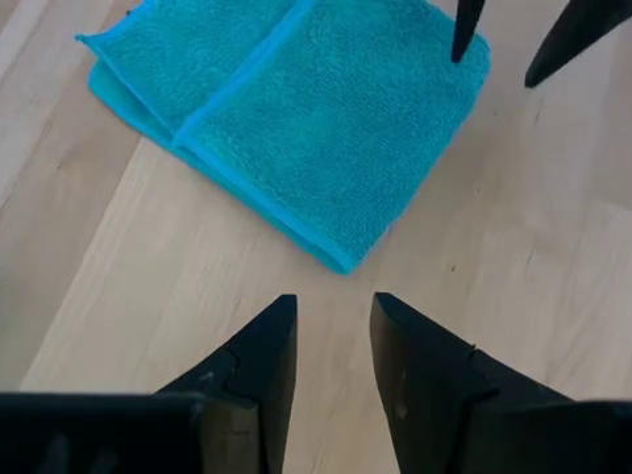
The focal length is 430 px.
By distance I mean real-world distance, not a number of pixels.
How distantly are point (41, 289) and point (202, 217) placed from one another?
8.4cm

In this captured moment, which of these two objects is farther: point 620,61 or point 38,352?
point 620,61

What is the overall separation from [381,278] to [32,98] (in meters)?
0.207

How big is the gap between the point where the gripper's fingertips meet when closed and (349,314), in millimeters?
107

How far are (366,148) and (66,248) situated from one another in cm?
16.1

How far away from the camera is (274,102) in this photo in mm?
231

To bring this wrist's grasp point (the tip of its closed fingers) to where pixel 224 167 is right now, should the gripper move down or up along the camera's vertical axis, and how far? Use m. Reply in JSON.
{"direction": "up", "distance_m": 0.056}

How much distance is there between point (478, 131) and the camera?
0.805 feet

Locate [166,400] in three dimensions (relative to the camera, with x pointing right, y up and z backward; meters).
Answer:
(-0.013, -0.014, -0.035)

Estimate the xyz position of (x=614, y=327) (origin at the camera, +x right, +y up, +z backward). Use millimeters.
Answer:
(157, -48, -230)

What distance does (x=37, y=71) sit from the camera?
0.221 metres

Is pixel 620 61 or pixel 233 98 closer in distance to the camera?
pixel 233 98

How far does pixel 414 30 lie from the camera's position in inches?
9.78

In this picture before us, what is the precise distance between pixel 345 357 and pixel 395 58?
166 millimetres

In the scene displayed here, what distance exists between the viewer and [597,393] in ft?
0.726

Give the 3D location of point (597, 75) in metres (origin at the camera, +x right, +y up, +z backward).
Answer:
(0.169, 0.097, -0.263)

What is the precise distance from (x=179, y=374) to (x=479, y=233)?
17.0 cm

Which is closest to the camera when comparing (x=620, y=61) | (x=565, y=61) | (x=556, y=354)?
(x=565, y=61)

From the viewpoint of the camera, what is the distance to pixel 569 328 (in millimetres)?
227

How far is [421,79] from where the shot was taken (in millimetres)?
243

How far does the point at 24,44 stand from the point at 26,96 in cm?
3.2

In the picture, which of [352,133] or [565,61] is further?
[352,133]

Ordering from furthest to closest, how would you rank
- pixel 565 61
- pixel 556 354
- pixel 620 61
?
pixel 620 61 → pixel 556 354 → pixel 565 61

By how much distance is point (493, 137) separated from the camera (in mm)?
245

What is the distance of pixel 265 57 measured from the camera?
235mm

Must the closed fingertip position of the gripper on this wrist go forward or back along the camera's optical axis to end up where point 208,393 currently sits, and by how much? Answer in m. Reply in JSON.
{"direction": "back", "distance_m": 0.052}

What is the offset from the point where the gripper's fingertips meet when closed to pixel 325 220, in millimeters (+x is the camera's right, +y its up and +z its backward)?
(0, 28, -108)
